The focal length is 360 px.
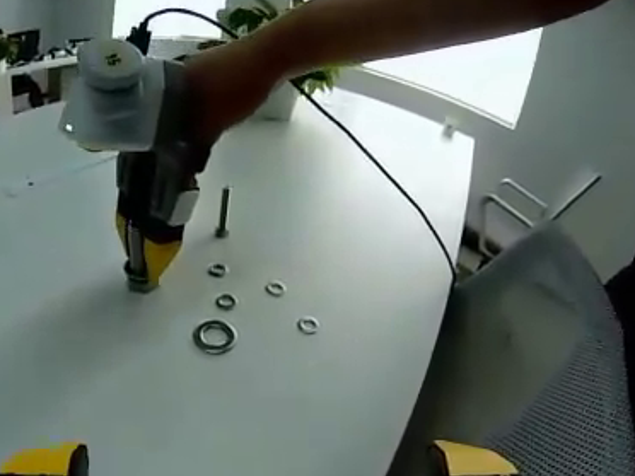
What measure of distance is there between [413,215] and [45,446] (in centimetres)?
58.7

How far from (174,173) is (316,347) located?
180 mm

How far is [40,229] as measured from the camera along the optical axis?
0.334 metres

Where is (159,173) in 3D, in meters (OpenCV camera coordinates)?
(-0.109, -0.049, 0.236)

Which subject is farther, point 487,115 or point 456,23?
point 487,115

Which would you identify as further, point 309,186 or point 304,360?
point 309,186

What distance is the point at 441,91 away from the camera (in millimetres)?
2336

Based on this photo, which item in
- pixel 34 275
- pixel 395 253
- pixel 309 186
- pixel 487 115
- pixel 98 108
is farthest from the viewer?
pixel 487 115

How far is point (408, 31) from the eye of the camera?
229mm

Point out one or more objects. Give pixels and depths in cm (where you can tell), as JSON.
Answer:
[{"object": "small bolt", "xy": [224, 207], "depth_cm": 39.0}, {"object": "mesh chair", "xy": [526, 371]}]

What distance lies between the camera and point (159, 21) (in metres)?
2.947

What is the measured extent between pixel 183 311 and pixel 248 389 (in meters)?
0.096

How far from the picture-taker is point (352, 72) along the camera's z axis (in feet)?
8.153

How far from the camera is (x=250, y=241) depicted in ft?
1.344

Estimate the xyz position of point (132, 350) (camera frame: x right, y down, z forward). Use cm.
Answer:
(-14.0, 8.4, 23.9)

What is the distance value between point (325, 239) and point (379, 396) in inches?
8.93

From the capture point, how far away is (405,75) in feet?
7.874

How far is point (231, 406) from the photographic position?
0.224 metres
